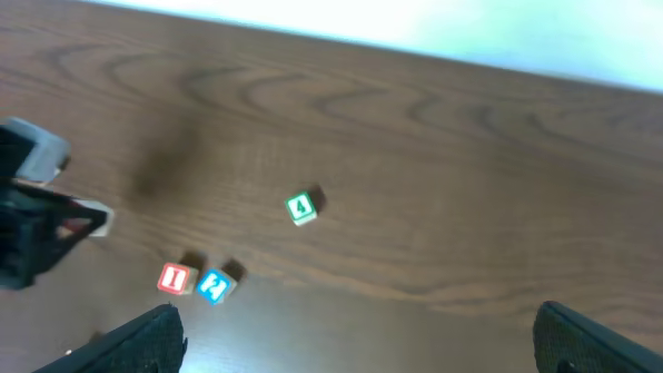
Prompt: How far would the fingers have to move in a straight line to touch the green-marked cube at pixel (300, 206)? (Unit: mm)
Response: 355 mm

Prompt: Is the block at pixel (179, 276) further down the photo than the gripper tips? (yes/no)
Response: no

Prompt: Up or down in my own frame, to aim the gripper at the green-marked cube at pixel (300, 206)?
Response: down

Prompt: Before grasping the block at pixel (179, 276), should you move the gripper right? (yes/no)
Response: no

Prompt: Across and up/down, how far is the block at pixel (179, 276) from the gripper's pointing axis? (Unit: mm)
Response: left: 205 mm, then down: 187 mm

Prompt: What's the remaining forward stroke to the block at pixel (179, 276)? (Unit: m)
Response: 0.273 m

